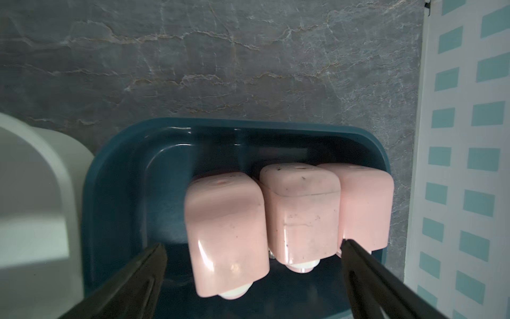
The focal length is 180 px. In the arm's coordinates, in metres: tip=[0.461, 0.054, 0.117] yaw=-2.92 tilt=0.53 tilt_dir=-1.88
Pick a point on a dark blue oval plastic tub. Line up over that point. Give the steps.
Dark blue oval plastic tub: at (142, 171)
Spot straight below the gripper: (242, 236)
Gap right in the image ≈ -0.077 m
Gap up in the image ≈ 0.035 m
Image right, in the arm's axes = (cos(yaw), sin(yaw)) = (cos(-2.92), sin(-2.92)) = (-0.976, -0.220)
Image up, in the arm's axes = (-sin(yaw), cos(yaw)) = (0.220, -0.976)
Move = gap right · image right + gap up · image up = -0.077 · (-0.976, -0.220) + 0.035 · (0.220, -0.976) = (0.083, -0.017) m
Target = tip + move = (0.461, 0.054) + (0.083, -0.017) = (0.544, 0.037) m
Distance to move = √(0.083² + (-0.017)²) = 0.085 m
Lined up already (within 0.02 m)? 0.085 ≥ 0.02, so no
